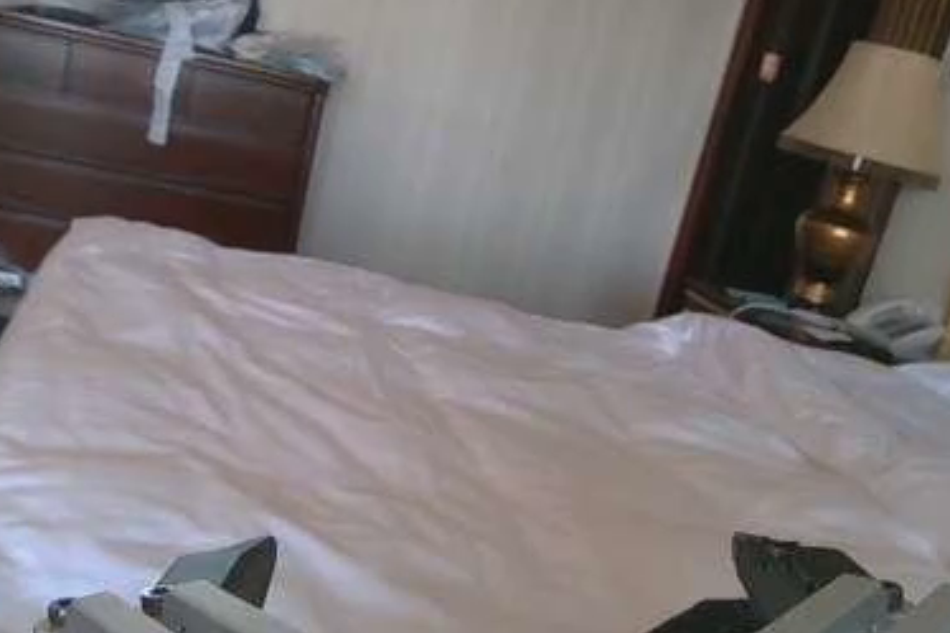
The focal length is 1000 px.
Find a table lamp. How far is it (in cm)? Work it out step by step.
Position in the image: (869, 123)
Opposite edges: (798, 238), (935, 62)
Size in the image = √((935 − 798)² + (238 − 62)²) = 223 px
True size ≈ 56.7 cm
Distance from the camera = focal length × true size ÷ size in the image = 1000 × 56.7 ÷ 223 = 254.3 cm
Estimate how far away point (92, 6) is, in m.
2.977
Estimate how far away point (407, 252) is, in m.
3.887
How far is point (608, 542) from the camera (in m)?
0.967
